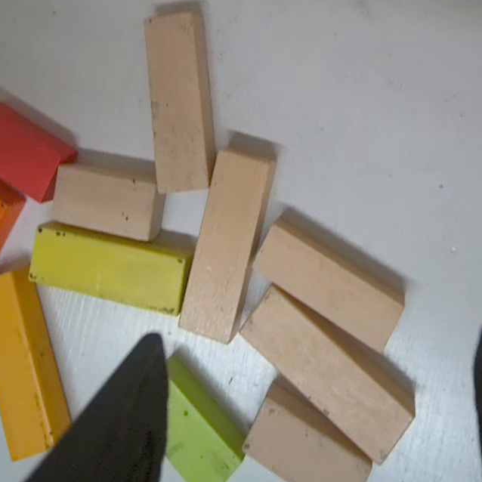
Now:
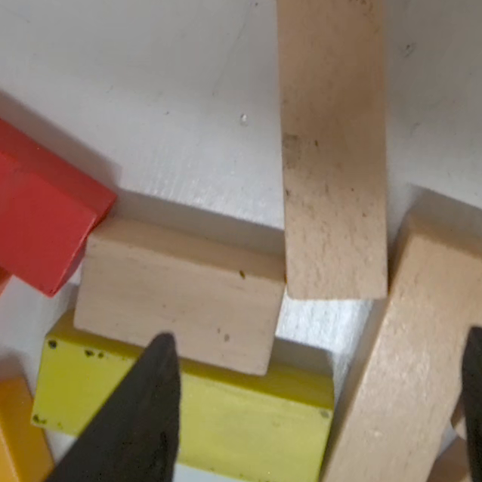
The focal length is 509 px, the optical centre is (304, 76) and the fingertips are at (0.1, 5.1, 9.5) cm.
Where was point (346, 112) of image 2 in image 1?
[181, 88]
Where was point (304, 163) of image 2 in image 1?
[162, 116]
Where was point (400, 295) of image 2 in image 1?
[214, 185]
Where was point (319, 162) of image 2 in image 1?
[169, 115]
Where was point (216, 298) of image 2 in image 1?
[121, 195]
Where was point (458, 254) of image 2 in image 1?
[243, 158]
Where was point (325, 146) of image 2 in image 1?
[171, 106]
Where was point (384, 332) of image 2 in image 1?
[208, 208]
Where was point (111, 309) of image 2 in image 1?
[69, 206]
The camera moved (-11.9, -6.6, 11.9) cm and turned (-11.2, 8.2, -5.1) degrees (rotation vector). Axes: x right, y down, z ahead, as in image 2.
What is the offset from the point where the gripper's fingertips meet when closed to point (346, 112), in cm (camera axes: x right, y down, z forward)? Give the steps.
Same point in image 1: (181, 88)
Lens distortion: small
Corrected for the turn = (181, 88) rotated by (11.2, -8.2, 5.1) degrees = (102, -29)
Disparity in x = 102 - 346 = -244 px
Pixels from centre = 102 - 304 = -202 px
Depth = (focal length · move right - pixels from centre · move ahead) / disparity = (509 · (-11.9) - (-202) · 11.9) / (-244) = (-6057.1 - (-2403.8)) / (-244) = -3653.3 / (-244) = 15.0 cm
Right of the camera = (x - centre x) · depth / focal length = (346 - 304) · 15.0 / 509 = 1.2 cm
Down from the camera = (y - centre y) · depth / focal length = (112 - 76) · 15.0 / 509 = 1.1 cm
From the fingertips = (right, down, depth) - fingertips = (1.2, 1.1, 15.0) - (0.1, 5.1, 9.5) = (1.1, -4.0, 5.5) cm
Would closing now pinch that exact spot? no
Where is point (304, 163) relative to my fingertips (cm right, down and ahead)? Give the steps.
Same point in image 1: (162, 116)
Lens distortion: small
Corrected for the turn = (162, 116) rotated by (11.2, -8.2, 5.1) degrees = (80, -1)
Disparity in x = 80 - 304 = -224 px
Pixels from centre = 80 - 304 = -224 px
Depth = (focal length · move right - pixels from centre · move ahead) / disparity = (509 · (-11.9) - (-224) · 11.9) / (-224) = (-6057.1 - (-2665.6)) / (-224) = -3391.5 / (-224) = 15.1 cm
Right of the camera ≈ 0.0 cm
Down from the camera ≈ 2.4 cm
From the fingertips = (right, down, depth) - fingertips = (0.0, 2.4, 15.1) - (0.1, 5.1, 9.5) = (-0.1, -2.7, 5.6) cm
Would closing now pinch that exact spot? no
